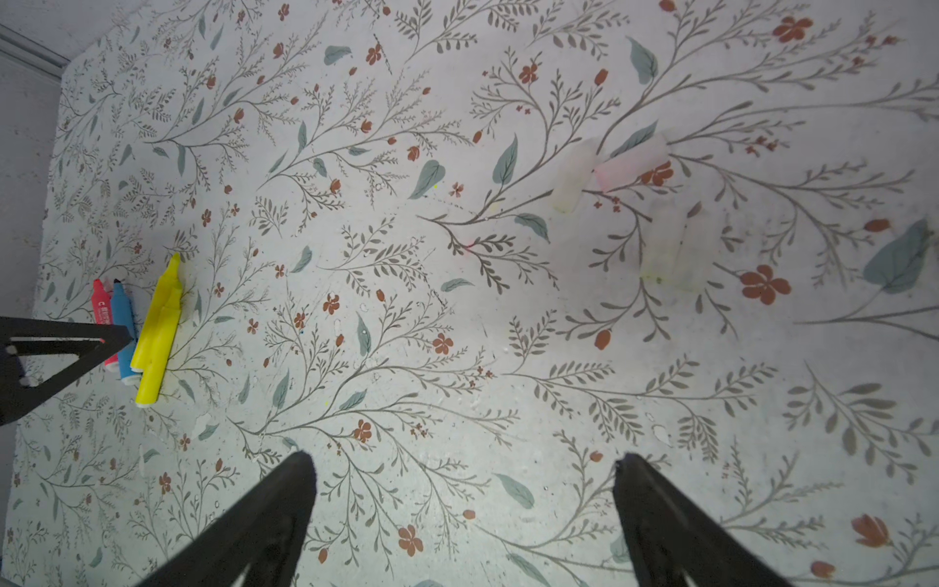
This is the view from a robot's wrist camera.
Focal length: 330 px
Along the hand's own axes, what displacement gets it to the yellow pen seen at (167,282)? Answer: 306 mm to the left, 63 mm down, 246 mm forward.
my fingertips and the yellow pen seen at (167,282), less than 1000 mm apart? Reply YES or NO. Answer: YES.
